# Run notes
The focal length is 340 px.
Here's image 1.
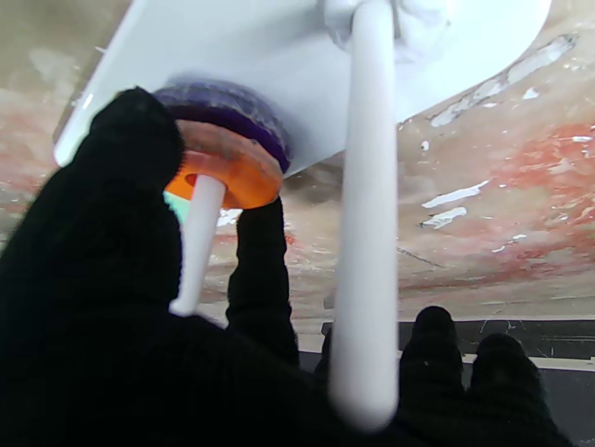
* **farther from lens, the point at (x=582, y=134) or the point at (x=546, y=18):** the point at (x=582, y=134)
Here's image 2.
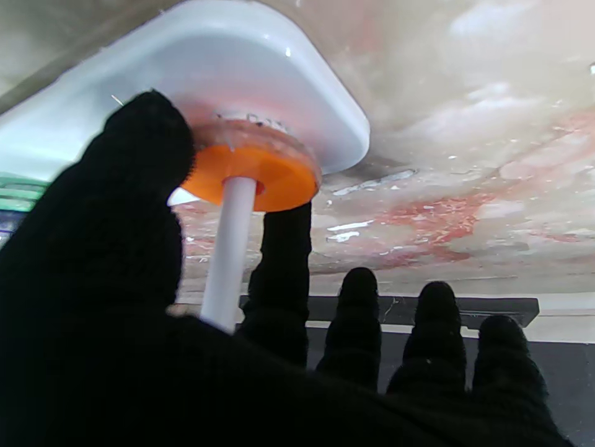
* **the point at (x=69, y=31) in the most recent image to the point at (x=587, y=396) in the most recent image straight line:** 58.7 centimeters
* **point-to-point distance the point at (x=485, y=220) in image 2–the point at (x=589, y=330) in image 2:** 35.5 centimeters
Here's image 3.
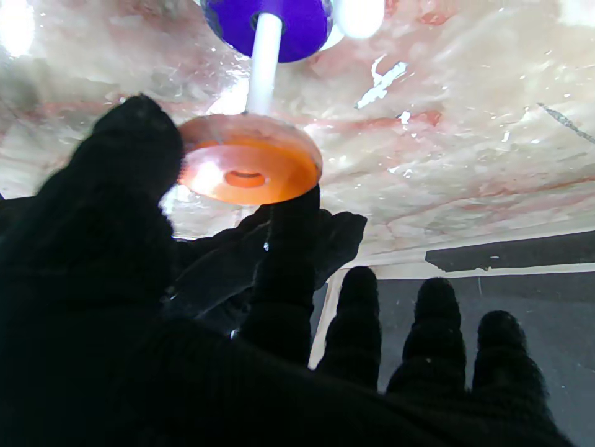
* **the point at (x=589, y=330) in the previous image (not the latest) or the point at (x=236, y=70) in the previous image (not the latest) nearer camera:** the point at (x=236, y=70) in the previous image (not the latest)
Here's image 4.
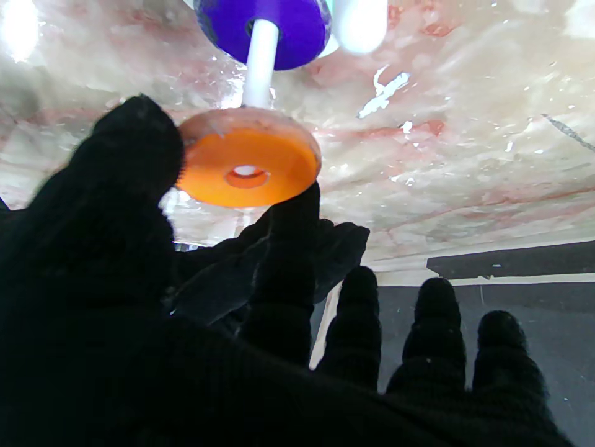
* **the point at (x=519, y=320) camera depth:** 48.3 centimeters
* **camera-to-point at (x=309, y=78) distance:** 19.8 centimeters
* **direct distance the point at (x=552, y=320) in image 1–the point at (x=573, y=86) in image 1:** 42.9 centimeters
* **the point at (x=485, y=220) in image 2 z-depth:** 22.4 centimeters
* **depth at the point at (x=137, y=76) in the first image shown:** 12.7 centimeters
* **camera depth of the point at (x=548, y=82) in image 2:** 9.9 centimeters
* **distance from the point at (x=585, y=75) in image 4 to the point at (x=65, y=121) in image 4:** 36.8 centimeters
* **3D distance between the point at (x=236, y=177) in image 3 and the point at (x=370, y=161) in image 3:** 20.9 centimeters
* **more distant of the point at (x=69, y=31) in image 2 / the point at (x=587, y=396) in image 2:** the point at (x=587, y=396) in image 2
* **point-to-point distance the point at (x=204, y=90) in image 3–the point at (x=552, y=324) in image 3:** 52.0 centimeters
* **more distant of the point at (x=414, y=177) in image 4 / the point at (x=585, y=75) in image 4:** the point at (x=414, y=177) in image 4
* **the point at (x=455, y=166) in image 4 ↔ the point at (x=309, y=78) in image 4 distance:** 15.9 centimeters
